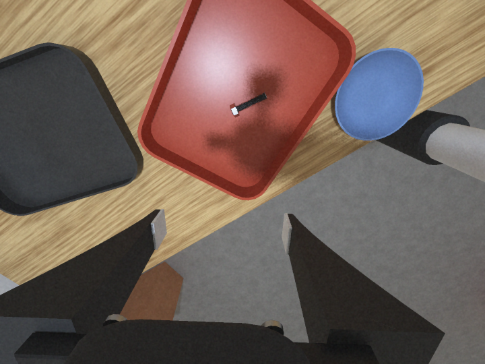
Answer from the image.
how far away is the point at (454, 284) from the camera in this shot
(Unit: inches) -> The depth is 67.9in.
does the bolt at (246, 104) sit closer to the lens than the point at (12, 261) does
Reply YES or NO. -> YES.
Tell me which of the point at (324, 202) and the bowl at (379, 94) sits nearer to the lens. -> It's the bowl at (379, 94).
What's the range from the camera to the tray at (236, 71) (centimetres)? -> I'd estimate 35.1cm.
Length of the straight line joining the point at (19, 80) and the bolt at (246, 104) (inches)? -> 14.1in
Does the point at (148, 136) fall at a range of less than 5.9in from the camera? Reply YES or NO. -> NO.
